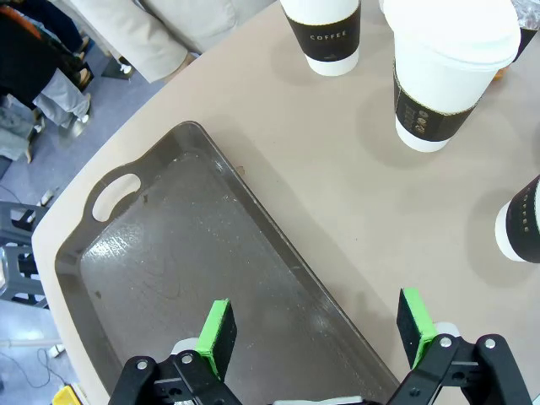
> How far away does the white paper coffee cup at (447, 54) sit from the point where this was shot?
131 mm
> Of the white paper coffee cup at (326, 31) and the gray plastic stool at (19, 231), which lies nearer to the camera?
the white paper coffee cup
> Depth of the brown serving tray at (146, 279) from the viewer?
330 mm
